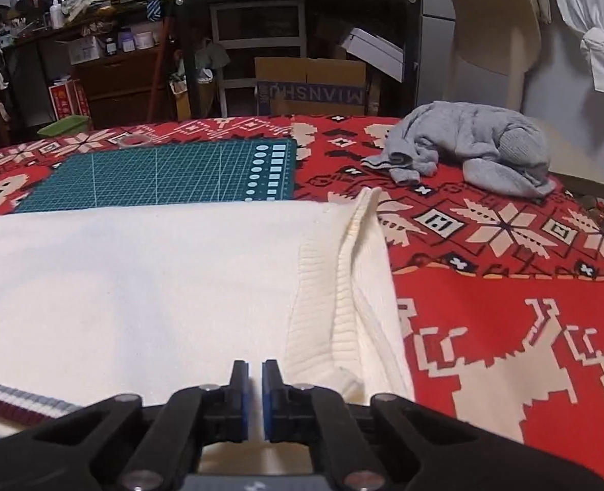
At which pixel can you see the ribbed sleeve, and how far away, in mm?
[335,312], 189 mm

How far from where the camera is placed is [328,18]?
1549mm

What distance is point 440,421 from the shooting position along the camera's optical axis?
73 millimetres

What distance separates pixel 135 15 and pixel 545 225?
72.66 inches

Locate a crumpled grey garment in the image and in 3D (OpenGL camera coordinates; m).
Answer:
(468, 149), at (0.177, 0.103, -0.366)

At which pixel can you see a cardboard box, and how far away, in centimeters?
(309, 85), 150.8 centimeters

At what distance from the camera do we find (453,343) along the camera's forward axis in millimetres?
199

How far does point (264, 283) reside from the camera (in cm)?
21.3

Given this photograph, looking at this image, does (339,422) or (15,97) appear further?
(15,97)

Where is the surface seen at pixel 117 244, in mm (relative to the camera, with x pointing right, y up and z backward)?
(-129, 2, -246)

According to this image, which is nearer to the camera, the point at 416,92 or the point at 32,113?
the point at 416,92

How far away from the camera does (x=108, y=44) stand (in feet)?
4.967

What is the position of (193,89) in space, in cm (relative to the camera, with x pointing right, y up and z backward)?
(-45.5, 69.3, -152.0)

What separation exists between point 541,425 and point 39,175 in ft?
1.820

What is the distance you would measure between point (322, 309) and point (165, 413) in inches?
4.90

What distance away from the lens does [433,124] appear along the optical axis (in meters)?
0.383

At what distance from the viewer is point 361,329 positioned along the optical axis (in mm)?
191

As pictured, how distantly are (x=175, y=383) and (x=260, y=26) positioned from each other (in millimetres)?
1884

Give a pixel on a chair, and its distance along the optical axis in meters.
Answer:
[488,21], 0.491 meters

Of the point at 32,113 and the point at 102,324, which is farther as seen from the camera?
the point at 32,113

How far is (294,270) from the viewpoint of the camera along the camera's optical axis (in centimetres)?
22.1
